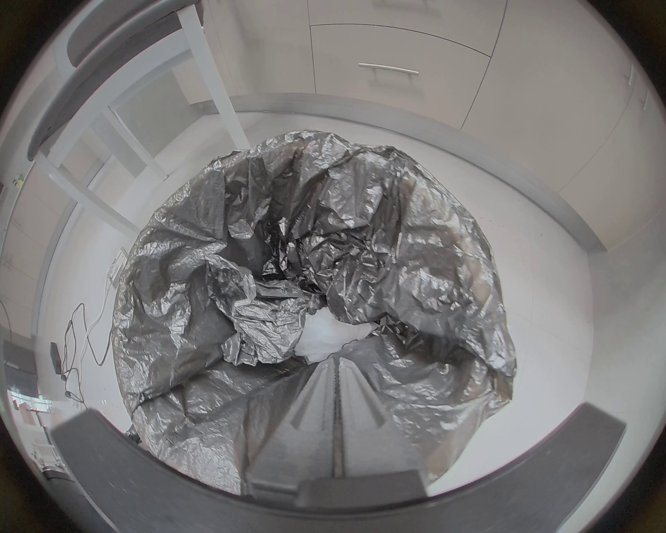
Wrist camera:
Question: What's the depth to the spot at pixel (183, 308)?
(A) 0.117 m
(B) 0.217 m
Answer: (A) 0.117 m

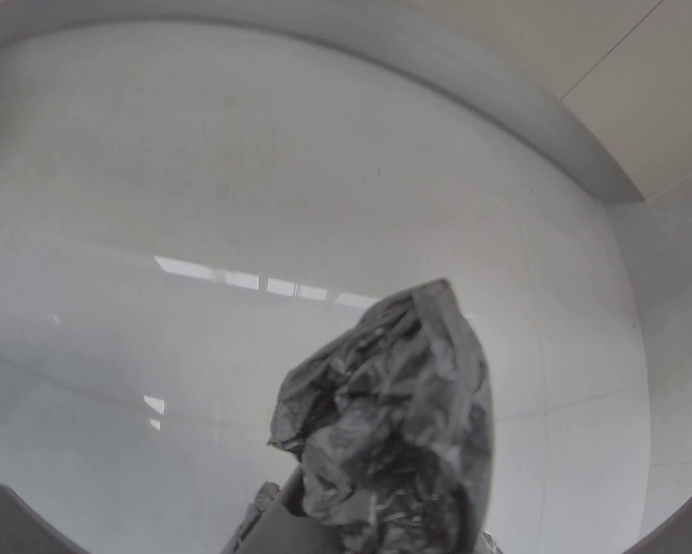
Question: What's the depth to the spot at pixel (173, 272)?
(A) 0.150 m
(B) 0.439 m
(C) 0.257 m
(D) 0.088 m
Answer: (A) 0.150 m

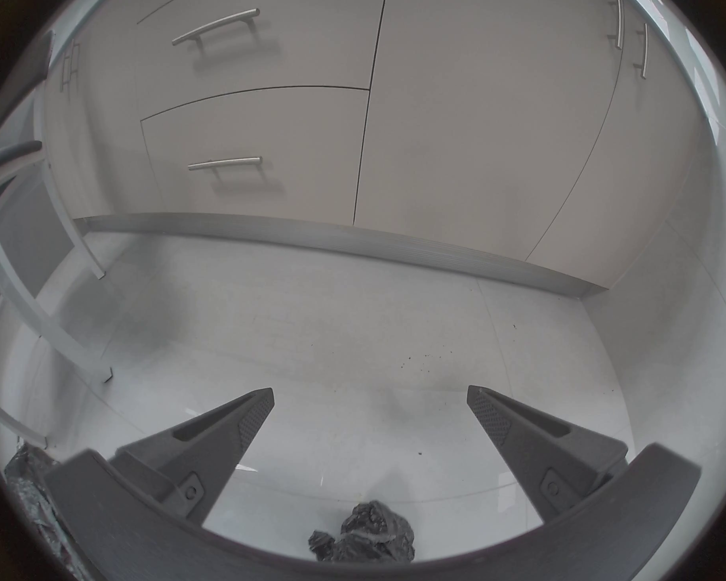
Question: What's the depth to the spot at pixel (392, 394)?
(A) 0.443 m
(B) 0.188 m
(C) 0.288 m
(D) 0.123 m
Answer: (C) 0.288 m

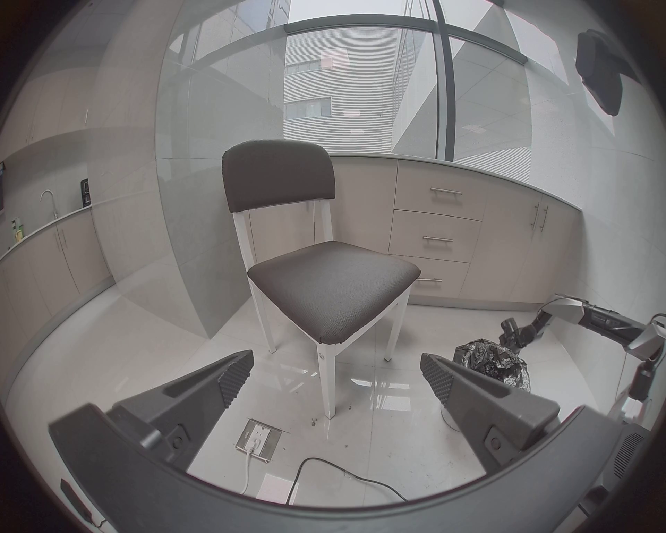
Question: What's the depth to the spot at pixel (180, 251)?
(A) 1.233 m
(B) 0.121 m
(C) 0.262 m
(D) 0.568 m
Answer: (D) 0.568 m

